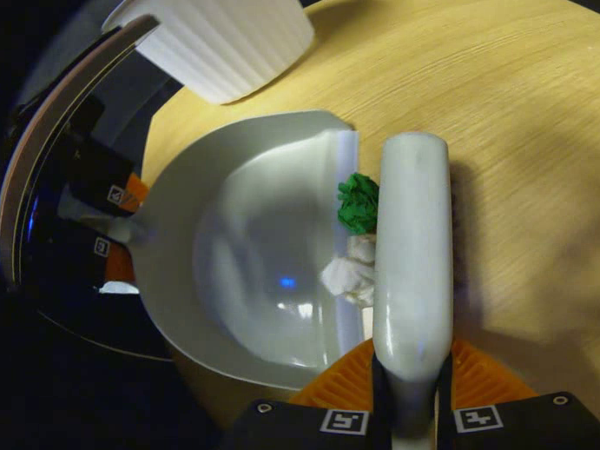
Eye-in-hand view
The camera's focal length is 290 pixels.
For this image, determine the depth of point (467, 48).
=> 16.4 centimetres.
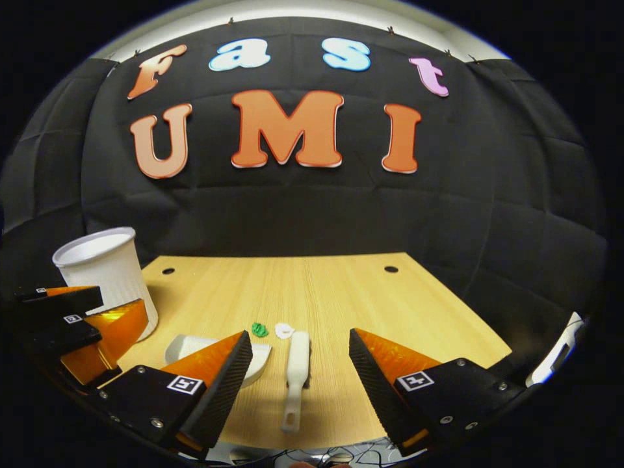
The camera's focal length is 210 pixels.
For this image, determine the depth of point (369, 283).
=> 56.5 centimetres.
